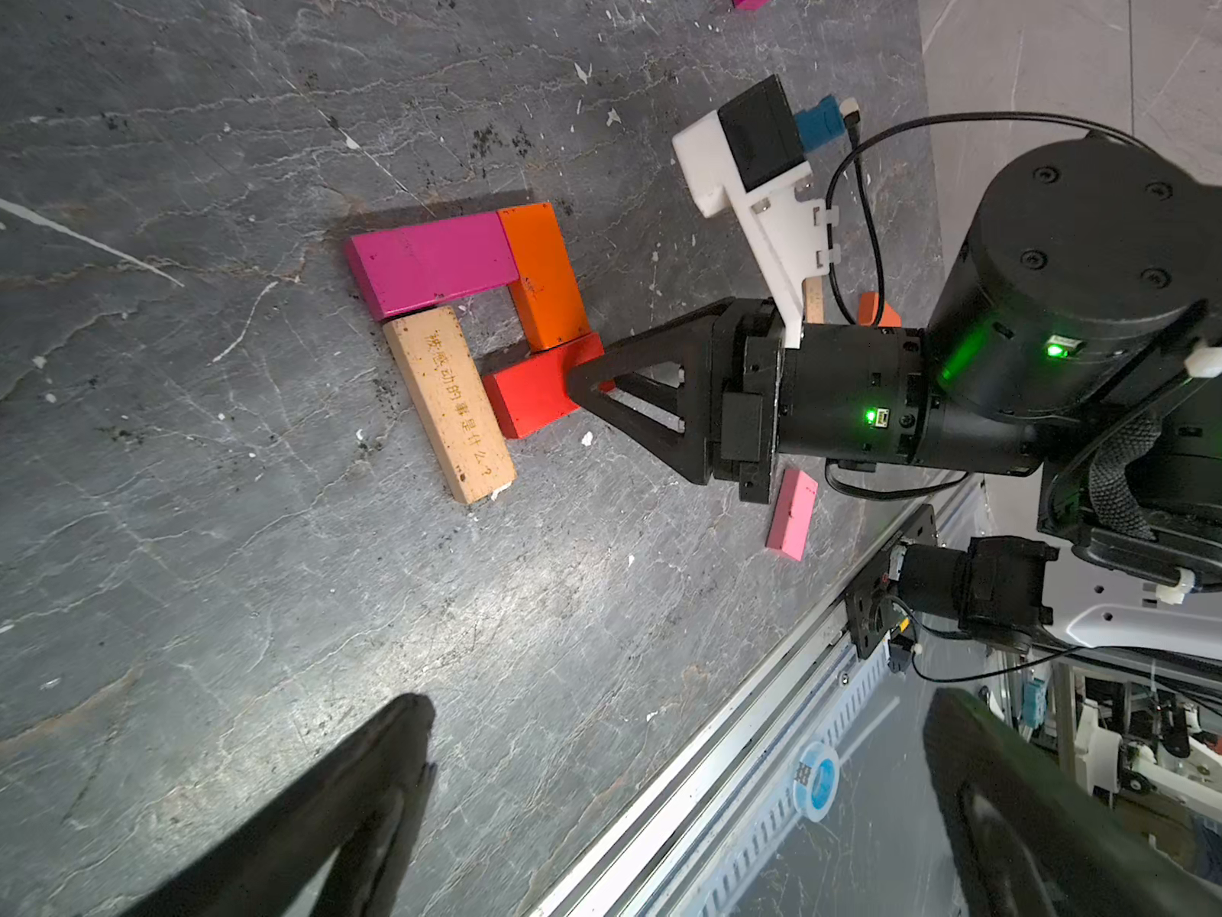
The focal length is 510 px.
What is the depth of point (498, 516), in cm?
24.0
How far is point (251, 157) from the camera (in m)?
0.178
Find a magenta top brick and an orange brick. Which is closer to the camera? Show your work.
Magenta top brick: at (421, 265), depth: about 20.3 cm
Orange brick: at (543, 294), depth: about 24.0 cm
Comparison: 20.3 < 24.0
Closer: magenta top brick
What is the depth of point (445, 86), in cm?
22.3
